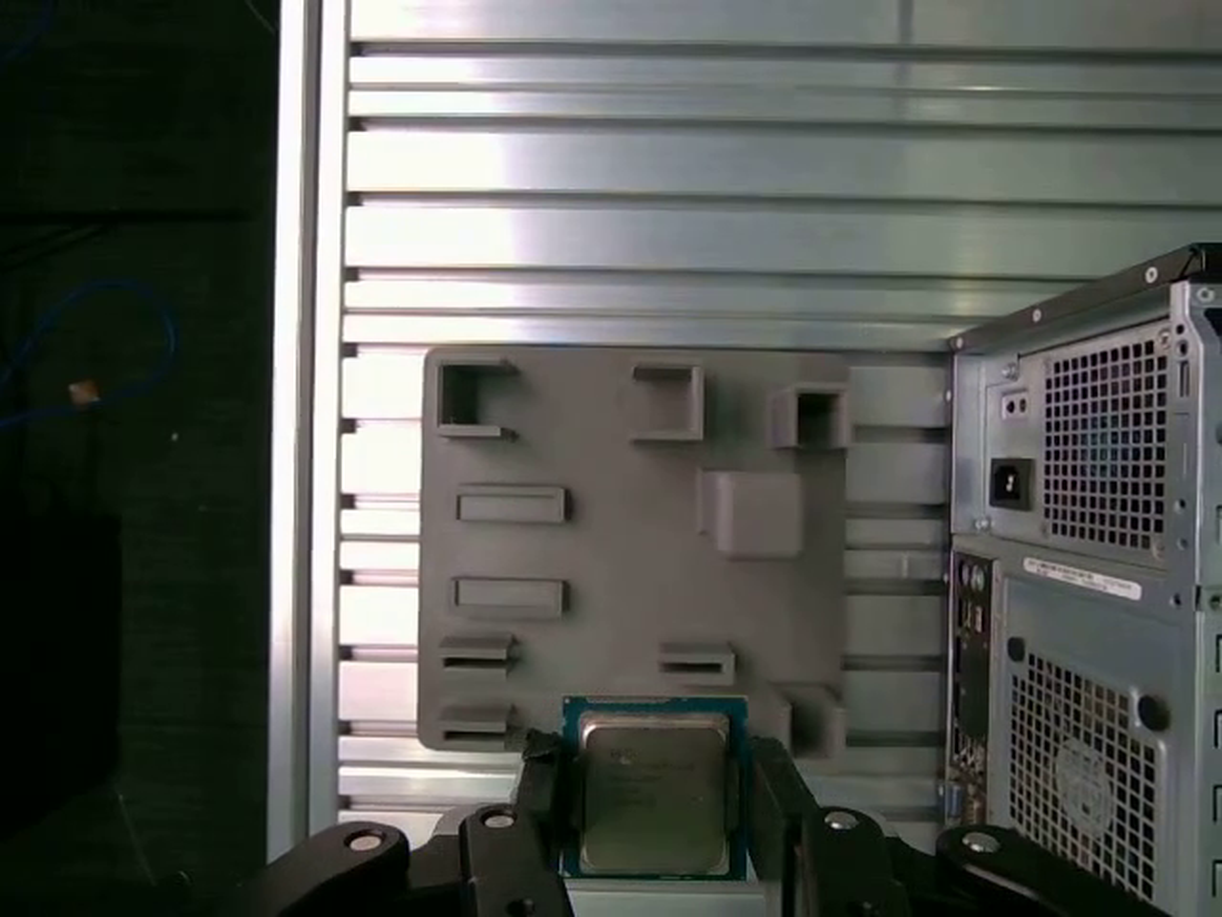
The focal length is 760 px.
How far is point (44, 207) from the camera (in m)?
1.256
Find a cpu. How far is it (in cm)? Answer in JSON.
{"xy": [653, 780], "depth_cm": 14.9}
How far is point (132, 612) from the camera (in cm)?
125.1
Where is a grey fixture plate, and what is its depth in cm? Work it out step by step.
Pixel: (611, 449)
Endpoints: (421, 546), (845, 553)
Apparent span = sqrt((845 - 421)^2 + (553 - 546)^2) = 424 px
Actual span ≈ 21.8 cm
Depth = focal length * actual span / apparent span = 760 * 21.8 / 424 = 39.1 cm
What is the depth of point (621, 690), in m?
0.385
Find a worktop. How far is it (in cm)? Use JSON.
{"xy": [669, 191], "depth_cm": 39.5}
